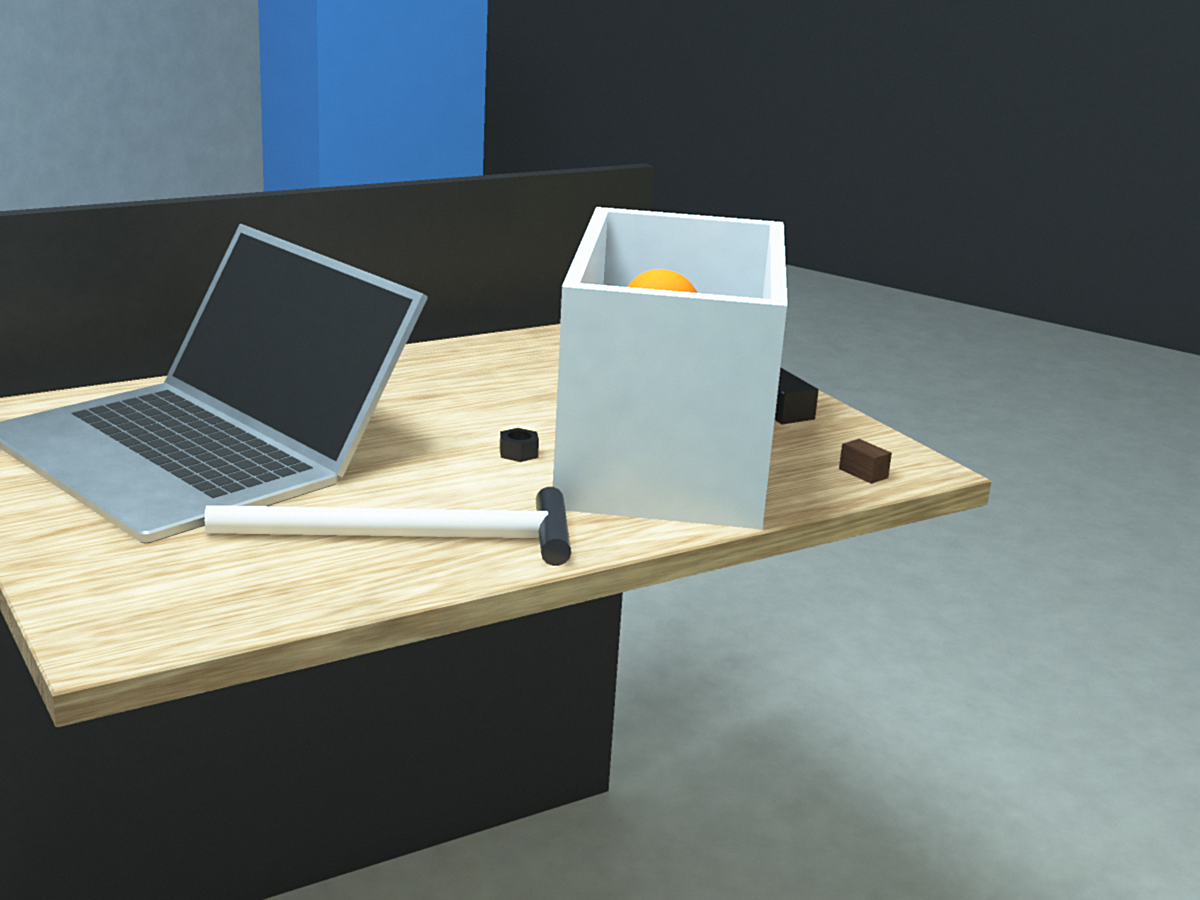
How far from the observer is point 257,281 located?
1.61 metres

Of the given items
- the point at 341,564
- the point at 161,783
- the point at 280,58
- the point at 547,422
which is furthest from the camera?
the point at 280,58

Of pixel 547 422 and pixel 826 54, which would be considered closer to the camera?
pixel 547 422

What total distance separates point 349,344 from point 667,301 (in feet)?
1.13

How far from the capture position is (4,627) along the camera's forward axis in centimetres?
178.9

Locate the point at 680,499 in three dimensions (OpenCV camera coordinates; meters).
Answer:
(0.075, 0.046, 1.420)

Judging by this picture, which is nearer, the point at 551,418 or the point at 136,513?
the point at 136,513

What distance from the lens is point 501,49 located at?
5742 millimetres

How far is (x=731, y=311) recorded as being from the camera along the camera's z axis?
134.5 cm

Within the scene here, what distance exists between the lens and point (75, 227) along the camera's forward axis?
1663mm

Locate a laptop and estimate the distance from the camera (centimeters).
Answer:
(234,396), 157.6 centimeters

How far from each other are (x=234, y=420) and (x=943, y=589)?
1934 millimetres

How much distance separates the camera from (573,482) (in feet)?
4.67

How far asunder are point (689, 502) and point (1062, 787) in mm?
1375

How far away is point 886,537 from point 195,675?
2382 mm

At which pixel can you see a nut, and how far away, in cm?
[519, 444], 152.8 cm

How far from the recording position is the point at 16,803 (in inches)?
74.05

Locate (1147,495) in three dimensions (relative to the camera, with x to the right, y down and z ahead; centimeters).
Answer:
(131.6, 10.9, 364.4)

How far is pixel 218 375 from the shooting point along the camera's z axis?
160.1cm
